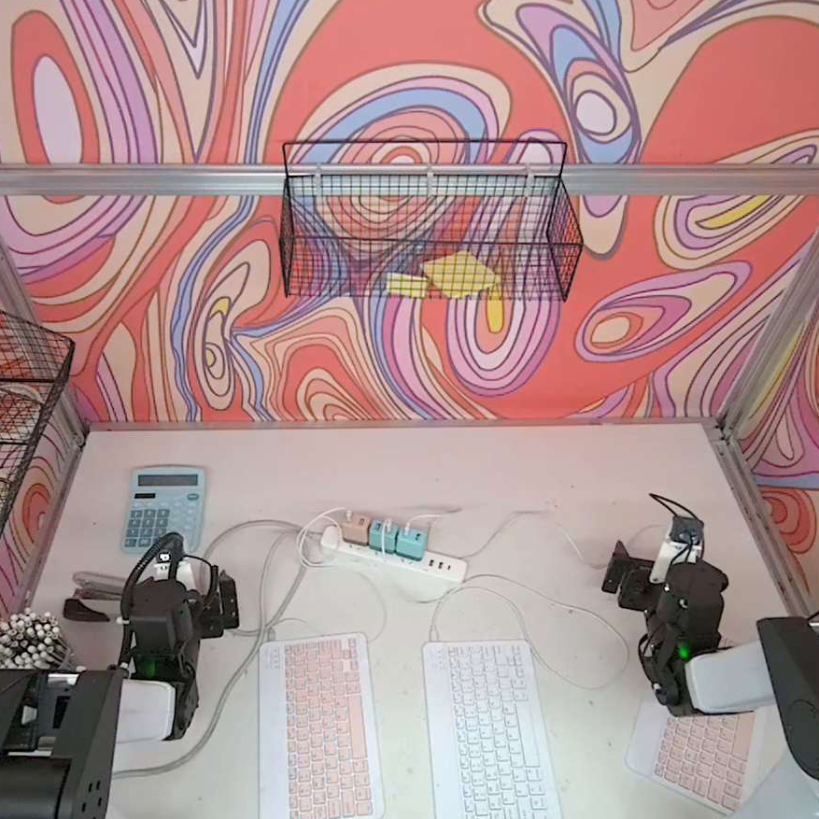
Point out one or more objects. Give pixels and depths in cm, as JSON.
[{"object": "yellow sticky notes", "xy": [461, 273], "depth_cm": 92.6}]
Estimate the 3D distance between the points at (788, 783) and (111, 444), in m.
1.111
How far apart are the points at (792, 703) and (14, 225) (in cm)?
108.8
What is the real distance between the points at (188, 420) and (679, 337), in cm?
86.7
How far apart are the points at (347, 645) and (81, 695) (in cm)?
49.3
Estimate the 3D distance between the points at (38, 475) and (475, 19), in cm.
93.7
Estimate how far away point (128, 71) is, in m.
0.834
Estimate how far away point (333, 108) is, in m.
0.869
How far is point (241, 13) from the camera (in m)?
0.792
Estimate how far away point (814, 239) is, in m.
0.998
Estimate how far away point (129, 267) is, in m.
1.030
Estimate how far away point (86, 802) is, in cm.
46.5
